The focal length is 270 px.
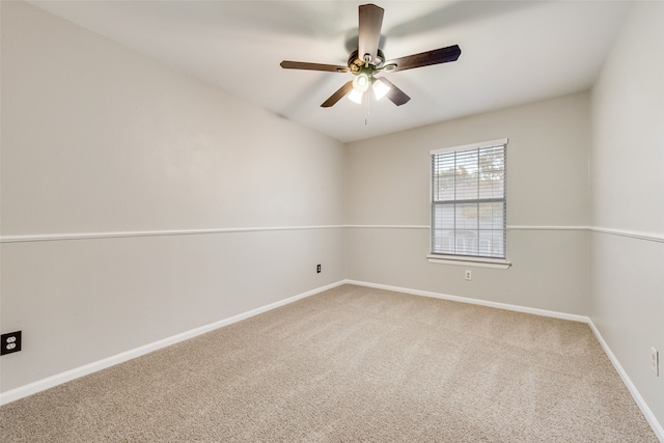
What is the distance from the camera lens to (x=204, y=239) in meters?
2.53

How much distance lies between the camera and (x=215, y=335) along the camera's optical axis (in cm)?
244

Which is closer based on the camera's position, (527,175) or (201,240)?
(201,240)

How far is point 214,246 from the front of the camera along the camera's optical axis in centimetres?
261

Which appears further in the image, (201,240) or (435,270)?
(435,270)

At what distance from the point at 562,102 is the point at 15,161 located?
4.50 metres

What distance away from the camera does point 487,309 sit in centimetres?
309

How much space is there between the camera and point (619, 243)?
1.84 m

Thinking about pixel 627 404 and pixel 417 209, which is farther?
pixel 417 209

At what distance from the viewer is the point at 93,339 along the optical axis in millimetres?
1851

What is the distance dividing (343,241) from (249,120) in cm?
234

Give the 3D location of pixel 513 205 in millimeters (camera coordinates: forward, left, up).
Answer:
(3057, -2061, 177)

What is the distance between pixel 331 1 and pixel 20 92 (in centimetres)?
191

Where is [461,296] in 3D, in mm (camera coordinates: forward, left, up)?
(3387, -1629, -942)

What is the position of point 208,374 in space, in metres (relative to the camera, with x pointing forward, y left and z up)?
(1.83, 0.84, -1.04)

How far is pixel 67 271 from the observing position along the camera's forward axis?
176 centimetres

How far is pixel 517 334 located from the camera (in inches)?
95.6

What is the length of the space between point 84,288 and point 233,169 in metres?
1.54

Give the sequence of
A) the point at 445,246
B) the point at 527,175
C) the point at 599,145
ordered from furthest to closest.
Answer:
the point at 445,246, the point at 527,175, the point at 599,145

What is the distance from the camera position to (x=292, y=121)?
11.4 ft

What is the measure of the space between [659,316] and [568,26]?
1816 millimetres

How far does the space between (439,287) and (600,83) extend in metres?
2.57

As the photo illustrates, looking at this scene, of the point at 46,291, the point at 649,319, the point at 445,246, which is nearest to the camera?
the point at 649,319
